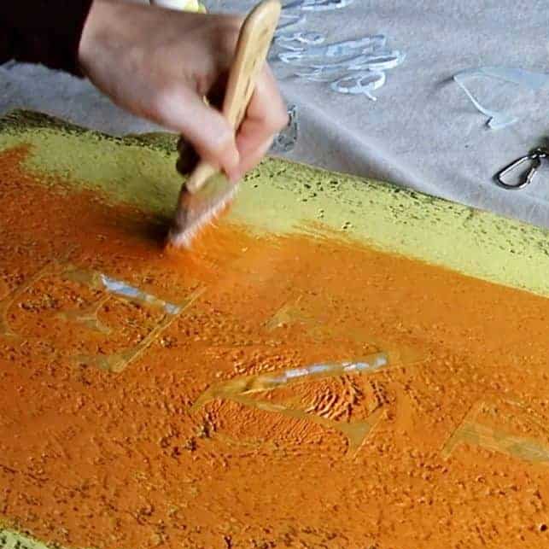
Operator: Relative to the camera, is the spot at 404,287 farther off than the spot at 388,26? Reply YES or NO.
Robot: NO
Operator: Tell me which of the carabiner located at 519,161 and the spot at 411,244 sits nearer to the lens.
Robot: spot at 411,244
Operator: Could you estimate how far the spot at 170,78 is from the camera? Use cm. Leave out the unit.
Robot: 81.8
